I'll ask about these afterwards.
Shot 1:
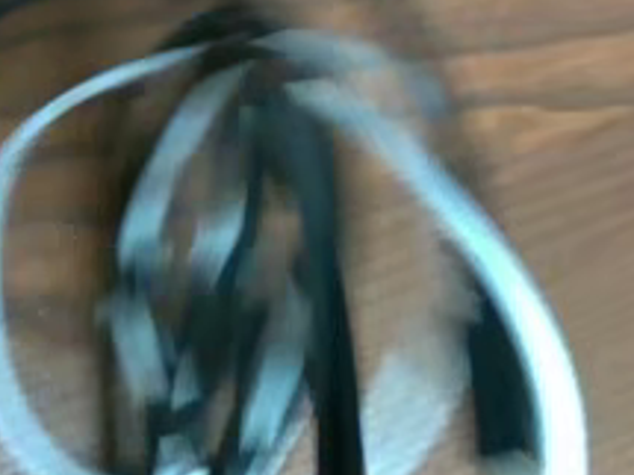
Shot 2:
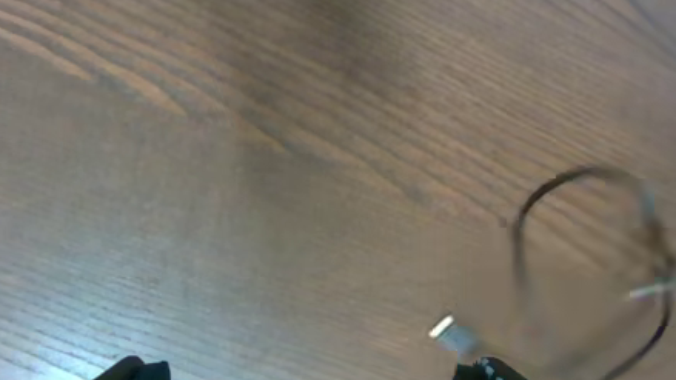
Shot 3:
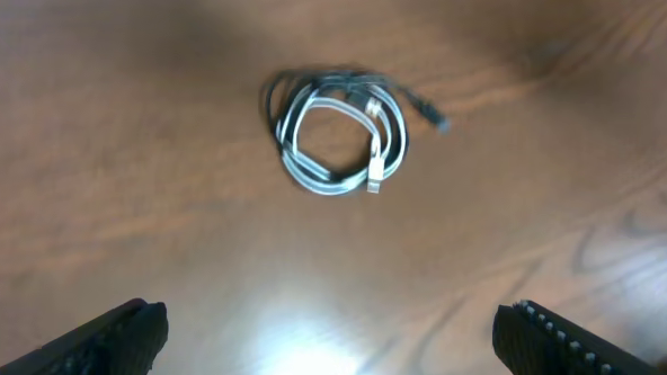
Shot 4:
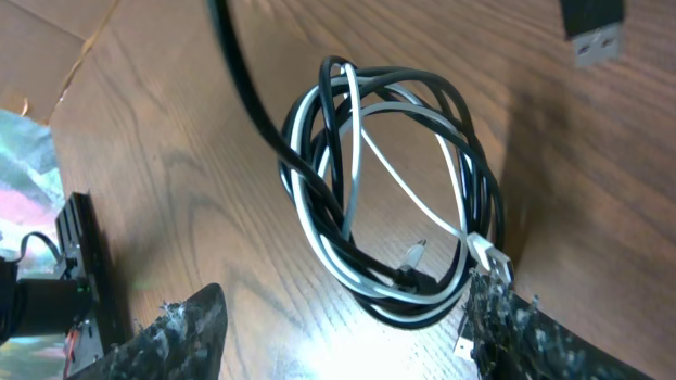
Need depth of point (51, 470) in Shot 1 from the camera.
22.6 cm
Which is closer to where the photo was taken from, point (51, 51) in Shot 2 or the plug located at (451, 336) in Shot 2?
point (51, 51) in Shot 2
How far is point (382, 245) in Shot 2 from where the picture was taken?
35.8 cm
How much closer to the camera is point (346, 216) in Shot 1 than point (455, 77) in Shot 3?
16.0 cm
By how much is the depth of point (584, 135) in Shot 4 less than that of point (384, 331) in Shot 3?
15.9 cm
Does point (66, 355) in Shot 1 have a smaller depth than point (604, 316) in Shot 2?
yes
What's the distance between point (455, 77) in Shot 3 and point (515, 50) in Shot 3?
9.4 cm
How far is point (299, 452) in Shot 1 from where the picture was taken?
24.2 cm
